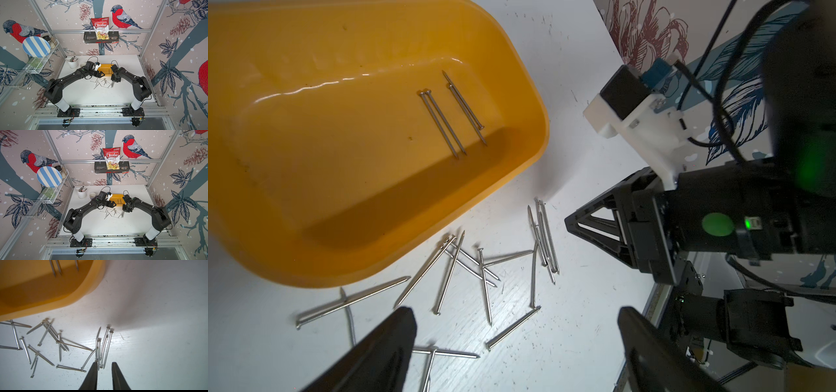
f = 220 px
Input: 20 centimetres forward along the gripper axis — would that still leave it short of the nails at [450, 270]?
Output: No.
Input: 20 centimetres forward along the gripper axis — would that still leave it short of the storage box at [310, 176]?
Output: No.
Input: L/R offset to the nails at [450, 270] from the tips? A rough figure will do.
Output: Left 6 centimetres.
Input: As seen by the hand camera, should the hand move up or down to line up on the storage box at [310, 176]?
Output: Up.
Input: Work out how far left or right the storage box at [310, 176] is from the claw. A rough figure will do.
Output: Left 16 centimetres.
